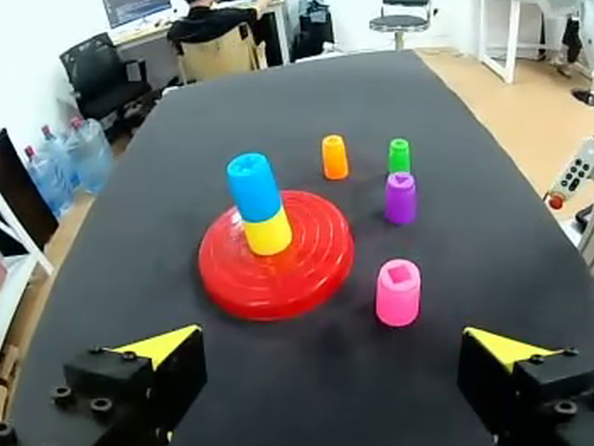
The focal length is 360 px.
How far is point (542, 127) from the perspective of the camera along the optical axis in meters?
1.842

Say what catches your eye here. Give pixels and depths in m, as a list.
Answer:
- pink cylinder [399,291]: 0.277 m

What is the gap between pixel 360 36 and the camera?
3.108m

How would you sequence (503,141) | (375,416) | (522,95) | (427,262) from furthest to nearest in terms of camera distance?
(522,95) → (503,141) → (427,262) → (375,416)

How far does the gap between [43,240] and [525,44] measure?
4.282 m

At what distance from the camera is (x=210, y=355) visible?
31.7 centimetres

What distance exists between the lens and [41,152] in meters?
1.761

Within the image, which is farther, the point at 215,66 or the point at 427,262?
the point at 215,66

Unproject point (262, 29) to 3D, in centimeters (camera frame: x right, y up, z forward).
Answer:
(-30.2, 151.7, 251.2)

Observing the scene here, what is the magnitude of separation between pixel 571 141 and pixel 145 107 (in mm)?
3101

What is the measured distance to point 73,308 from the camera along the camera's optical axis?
1.257 feet

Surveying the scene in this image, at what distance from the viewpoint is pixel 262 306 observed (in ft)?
1.081

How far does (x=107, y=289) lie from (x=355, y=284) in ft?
0.996

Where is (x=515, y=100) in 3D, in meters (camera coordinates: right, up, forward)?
(1.599, 0.895, 2.151)

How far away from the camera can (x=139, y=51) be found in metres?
2.627

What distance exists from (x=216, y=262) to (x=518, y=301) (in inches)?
12.34

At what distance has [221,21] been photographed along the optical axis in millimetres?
1752

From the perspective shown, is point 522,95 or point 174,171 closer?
point 174,171
